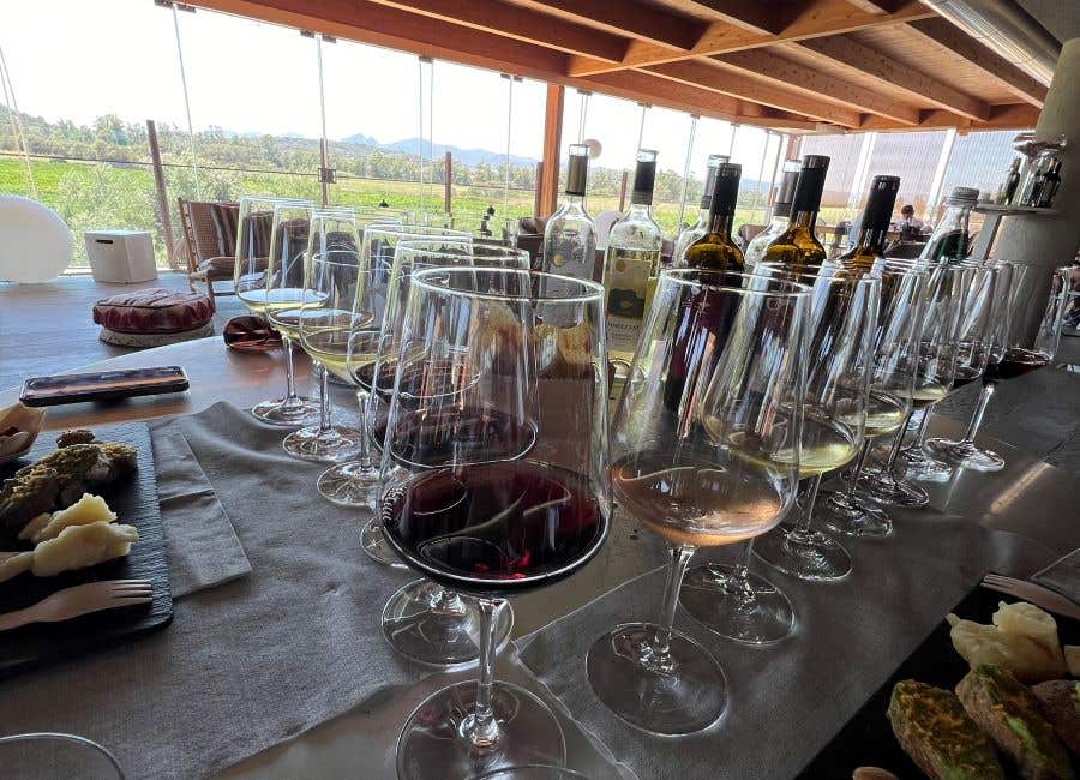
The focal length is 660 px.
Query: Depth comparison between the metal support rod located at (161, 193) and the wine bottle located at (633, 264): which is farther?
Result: My answer is the metal support rod.
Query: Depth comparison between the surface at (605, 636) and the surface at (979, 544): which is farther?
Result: My answer is the surface at (979, 544).
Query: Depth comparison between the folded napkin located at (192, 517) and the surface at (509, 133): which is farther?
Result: My answer is the surface at (509, 133).
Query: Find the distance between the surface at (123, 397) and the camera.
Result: The surface at (123, 397) sits about 76.9 centimetres away.
